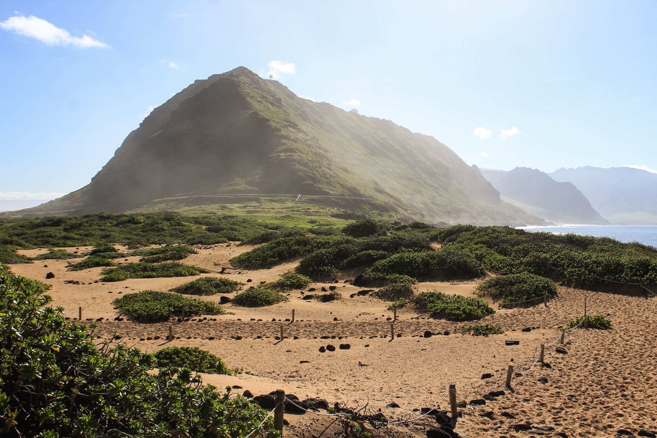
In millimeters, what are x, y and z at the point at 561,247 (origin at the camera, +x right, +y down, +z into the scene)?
(12465, 1549, 19734)

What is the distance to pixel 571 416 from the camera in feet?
20.2

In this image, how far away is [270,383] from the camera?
730 cm

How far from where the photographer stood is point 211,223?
4431 cm

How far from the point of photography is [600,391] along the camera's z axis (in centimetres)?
712

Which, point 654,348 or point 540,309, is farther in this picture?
point 540,309

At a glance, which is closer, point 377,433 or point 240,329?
point 377,433

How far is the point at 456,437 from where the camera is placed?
206 inches

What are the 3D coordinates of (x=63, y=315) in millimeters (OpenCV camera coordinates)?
(-9797, 3555, 13648)

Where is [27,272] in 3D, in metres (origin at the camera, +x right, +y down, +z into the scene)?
(-17.00, 3.00, 20.84)

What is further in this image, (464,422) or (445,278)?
(445,278)

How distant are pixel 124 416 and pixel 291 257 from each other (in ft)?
67.8

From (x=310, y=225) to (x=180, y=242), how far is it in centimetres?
2000

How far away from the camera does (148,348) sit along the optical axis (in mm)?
9828

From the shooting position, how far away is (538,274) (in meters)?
17.3

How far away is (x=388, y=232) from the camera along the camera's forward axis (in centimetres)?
3061

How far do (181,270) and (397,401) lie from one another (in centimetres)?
1759

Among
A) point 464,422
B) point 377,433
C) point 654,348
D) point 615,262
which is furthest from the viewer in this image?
point 615,262

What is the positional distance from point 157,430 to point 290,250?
20.8m

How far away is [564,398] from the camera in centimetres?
682

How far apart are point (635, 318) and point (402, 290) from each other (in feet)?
26.3

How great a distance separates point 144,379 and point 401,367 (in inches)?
256

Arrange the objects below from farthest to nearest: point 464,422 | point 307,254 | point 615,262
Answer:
point 307,254 > point 615,262 > point 464,422
